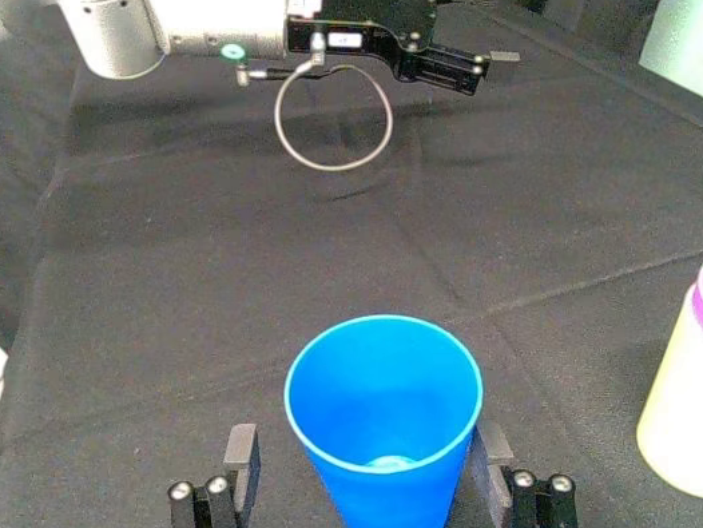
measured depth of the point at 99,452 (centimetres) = 24.4
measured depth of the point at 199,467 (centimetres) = 23.8
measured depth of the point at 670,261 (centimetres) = 34.1
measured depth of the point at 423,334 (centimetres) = 19.7
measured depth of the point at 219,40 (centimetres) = 33.6
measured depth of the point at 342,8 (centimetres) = 34.0
